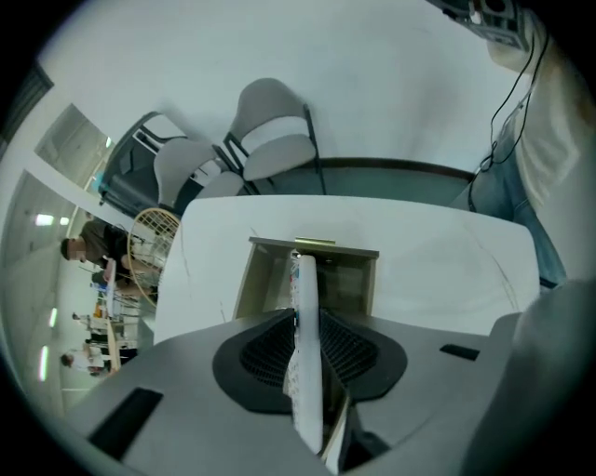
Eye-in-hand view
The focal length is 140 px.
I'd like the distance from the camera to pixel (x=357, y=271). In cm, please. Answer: 14.0 cm
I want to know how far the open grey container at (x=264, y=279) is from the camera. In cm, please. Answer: 14.6 cm
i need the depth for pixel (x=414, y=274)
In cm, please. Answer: 12.4 cm
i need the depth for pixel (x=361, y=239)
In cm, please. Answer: 15.2 cm
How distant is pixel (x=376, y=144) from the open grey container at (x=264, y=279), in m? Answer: 1.271 m
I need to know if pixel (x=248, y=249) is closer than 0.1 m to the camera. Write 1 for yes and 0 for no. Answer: 0
